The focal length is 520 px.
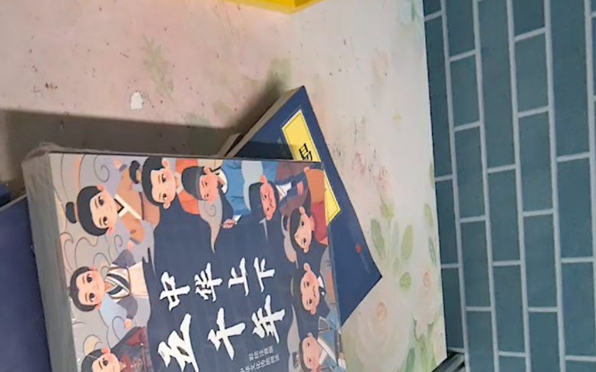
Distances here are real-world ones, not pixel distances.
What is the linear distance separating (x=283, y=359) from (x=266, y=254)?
0.221ft

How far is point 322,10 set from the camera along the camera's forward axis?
53.9cm

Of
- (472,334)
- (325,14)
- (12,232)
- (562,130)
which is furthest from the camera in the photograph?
(472,334)

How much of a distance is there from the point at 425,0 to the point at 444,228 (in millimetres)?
308

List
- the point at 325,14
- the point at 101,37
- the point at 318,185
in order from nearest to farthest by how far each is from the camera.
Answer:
the point at 101,37 < the point at 318,185 < the point at 325,14

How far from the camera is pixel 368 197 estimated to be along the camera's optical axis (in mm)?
590

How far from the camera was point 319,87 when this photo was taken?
0.521 metres

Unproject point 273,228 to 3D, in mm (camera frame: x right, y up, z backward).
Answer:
(-19, -29, -346)

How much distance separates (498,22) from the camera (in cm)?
80.3

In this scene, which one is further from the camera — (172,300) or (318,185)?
(318,185)

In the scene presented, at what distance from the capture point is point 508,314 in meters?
0.793

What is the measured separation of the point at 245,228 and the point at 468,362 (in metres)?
0.620

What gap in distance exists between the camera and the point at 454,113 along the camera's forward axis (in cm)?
83.1

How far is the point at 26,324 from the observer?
218 mm

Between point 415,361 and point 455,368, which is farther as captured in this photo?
point 455,368

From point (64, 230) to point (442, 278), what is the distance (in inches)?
27.82

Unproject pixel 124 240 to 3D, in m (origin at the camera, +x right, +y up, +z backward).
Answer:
(-0.087, -0.026, -0.245)

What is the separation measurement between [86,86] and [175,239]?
98mm

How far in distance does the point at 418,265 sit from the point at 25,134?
0.547m

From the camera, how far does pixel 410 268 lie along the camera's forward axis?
2.215 feet

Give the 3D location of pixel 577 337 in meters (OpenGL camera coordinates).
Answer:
(0.365, -0.197, -0.750)

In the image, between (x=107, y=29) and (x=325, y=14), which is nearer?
(x=107, y=29)

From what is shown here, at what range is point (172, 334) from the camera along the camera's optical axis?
26.2cm
